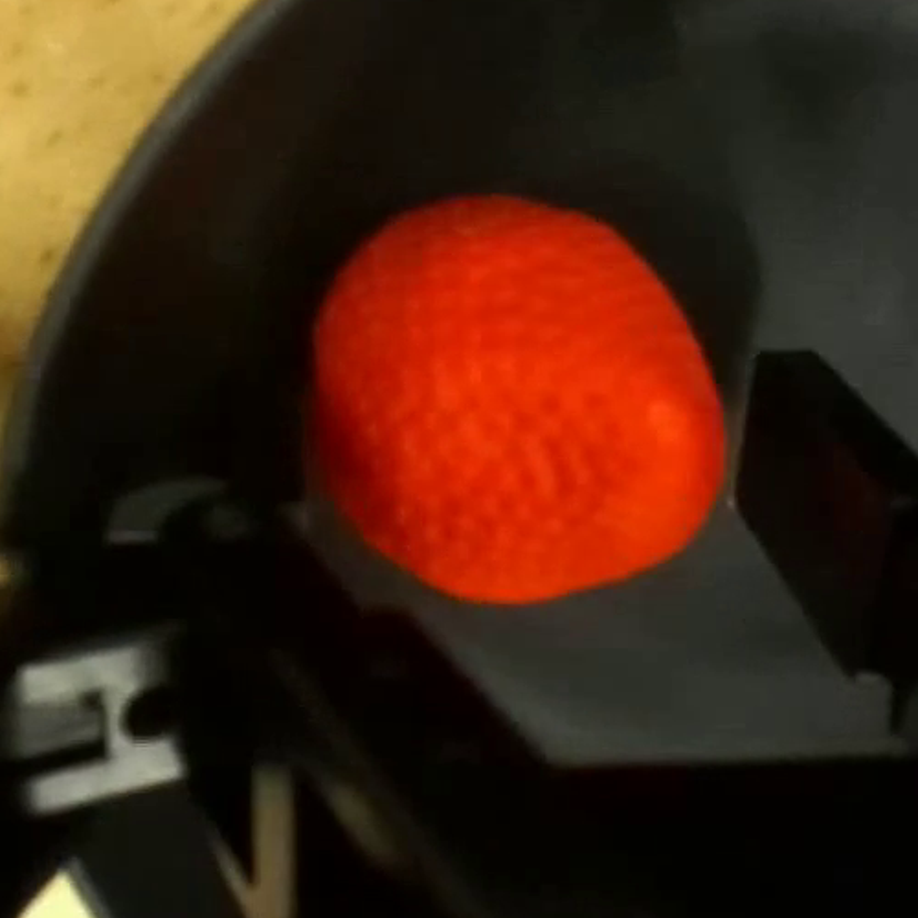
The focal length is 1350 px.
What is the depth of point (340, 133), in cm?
13.8
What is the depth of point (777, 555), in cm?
15.3
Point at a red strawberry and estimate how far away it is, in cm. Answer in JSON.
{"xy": [509, 399], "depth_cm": 13.5}
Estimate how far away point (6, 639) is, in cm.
10.8
